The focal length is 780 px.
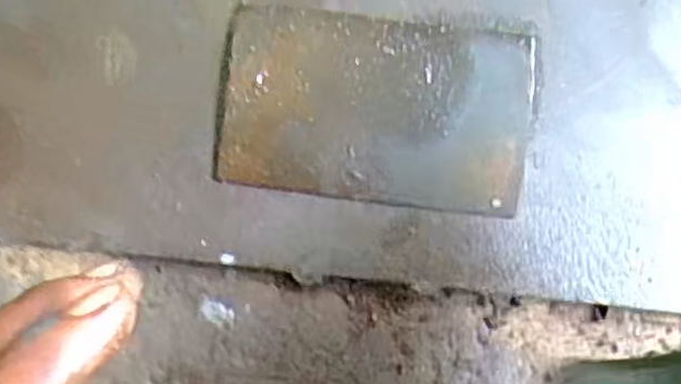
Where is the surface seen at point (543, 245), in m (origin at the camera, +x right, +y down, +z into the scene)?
(0.077, 0.020, 0.294)

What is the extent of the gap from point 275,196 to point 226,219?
21 millimetres

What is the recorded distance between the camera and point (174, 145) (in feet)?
0.99

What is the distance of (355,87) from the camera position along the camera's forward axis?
0.29 metres

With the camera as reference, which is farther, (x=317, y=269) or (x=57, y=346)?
(x=317, y=269)

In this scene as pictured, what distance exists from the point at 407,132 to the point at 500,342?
0.304ft

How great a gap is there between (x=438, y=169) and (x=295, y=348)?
9.1 cm

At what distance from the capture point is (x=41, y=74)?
12.03 inches

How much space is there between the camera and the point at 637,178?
0.29 meters

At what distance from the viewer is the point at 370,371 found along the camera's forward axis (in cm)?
30.8

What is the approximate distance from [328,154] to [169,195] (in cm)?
6.4

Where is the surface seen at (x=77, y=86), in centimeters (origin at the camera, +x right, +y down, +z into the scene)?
(-10.3, -4.1, 30.5)

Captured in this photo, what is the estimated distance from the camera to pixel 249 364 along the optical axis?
1.015 ft

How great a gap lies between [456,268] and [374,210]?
3.8 cm

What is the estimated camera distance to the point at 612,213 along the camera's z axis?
0.29 metres

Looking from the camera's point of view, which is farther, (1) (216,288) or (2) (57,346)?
(1) (216,288)

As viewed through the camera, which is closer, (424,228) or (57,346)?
(57,346)

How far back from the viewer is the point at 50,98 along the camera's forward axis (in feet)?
1.00

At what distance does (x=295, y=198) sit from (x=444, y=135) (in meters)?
0.06

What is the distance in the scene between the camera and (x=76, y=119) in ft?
1.00

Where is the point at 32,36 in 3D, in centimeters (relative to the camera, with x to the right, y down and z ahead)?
(-12.0, -6.0, 30.5)
